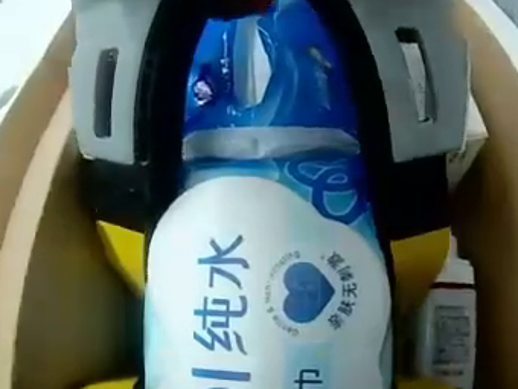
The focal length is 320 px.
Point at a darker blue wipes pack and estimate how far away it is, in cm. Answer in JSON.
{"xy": [267, 295], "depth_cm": 8.8}
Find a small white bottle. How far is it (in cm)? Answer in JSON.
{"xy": [447, 315], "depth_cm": 10.7}
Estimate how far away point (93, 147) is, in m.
0.086
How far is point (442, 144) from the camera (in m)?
0.069
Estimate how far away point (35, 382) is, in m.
0.067
